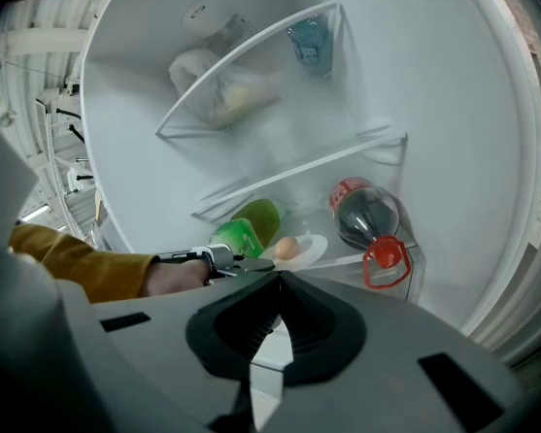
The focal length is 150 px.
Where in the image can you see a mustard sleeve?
[75,259]

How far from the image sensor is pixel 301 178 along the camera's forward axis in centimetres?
46.6

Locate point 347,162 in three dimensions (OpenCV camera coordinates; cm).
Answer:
(22.9, -15.9, 38.7)

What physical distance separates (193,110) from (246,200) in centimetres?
32.0

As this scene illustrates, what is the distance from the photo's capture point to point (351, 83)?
0.205 m

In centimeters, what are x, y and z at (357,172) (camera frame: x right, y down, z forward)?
(26.1, -13.0, 38.4)

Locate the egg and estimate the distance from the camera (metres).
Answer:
(287,247), 0.281 metres

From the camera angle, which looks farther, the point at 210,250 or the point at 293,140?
the point at 293,140

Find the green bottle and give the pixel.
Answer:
[245, 230]

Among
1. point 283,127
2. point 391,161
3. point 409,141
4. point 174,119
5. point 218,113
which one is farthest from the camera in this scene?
point 283,127

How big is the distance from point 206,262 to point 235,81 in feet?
1.403

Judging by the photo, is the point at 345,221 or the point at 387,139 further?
the point at 345,221

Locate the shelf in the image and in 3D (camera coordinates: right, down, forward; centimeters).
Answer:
(343, 261), at (12.5, 8.0, 23.5)

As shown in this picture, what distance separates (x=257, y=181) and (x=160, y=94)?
1.280ft

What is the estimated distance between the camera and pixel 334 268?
0.243 metres

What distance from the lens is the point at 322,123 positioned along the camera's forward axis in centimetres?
36.7

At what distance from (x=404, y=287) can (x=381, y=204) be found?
16.0cm

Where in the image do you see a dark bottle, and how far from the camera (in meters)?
(367, 214), 0.188 meters

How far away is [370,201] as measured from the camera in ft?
0.644

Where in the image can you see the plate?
(309, 247)

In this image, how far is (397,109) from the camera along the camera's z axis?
11.6 cm

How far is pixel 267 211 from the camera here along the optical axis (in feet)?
1.336

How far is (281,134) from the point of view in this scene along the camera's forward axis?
16.74 inches
